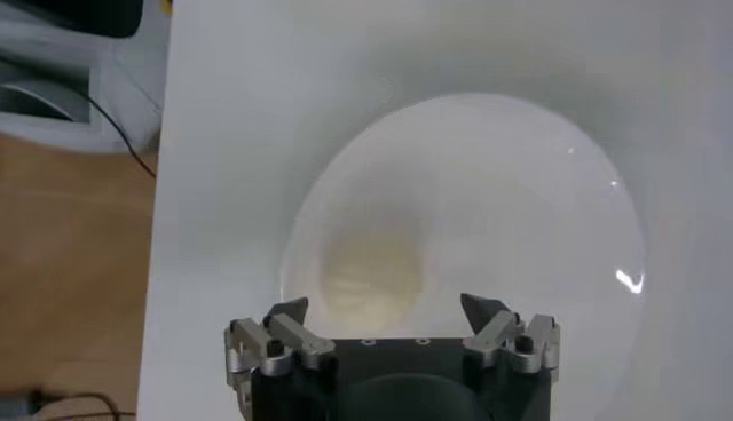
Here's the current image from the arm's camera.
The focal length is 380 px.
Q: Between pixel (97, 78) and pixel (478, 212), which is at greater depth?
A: Pixel (97, 78)
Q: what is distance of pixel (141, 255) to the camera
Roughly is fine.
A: Around 1000 mm
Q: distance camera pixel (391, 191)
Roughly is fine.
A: Around 299 mm
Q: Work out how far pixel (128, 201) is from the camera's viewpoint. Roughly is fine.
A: Around 980 mm
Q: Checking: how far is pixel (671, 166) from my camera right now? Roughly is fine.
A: Around 349 mm
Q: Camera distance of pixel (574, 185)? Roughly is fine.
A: Around 318 mm
